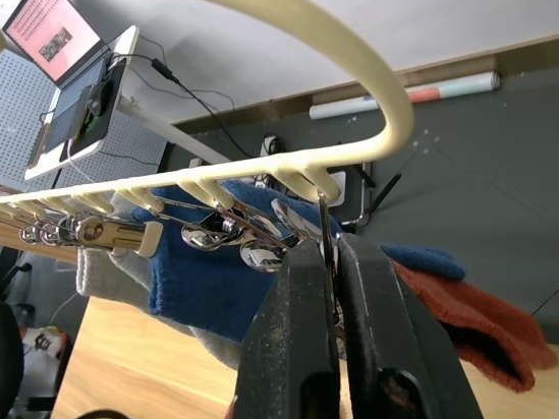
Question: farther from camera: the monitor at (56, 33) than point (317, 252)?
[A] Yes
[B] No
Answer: [A]

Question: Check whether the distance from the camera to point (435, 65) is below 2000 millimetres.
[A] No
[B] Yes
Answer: [B]

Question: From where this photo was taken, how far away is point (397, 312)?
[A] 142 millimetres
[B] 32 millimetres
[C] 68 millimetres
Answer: [C]

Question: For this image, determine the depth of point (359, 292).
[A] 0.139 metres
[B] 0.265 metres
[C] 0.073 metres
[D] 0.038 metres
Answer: [C]

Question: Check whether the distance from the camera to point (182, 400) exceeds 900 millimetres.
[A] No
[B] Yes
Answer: [A]

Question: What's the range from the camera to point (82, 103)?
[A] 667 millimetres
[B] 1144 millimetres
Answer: [B]

